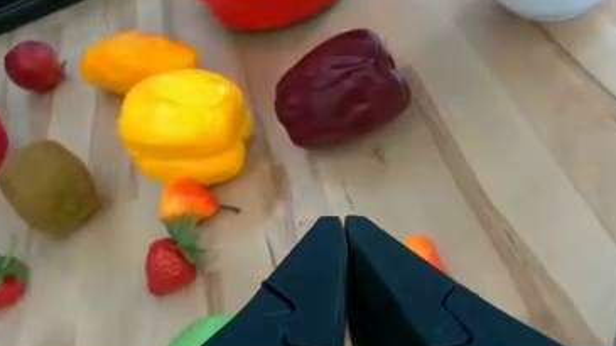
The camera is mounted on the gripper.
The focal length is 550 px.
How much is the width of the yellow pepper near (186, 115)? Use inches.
It measures about 3.4 inches.
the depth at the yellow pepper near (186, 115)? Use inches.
It's roughly 13.7 inches from the lens.
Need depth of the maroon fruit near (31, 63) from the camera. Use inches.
Close to 19.8 inches.
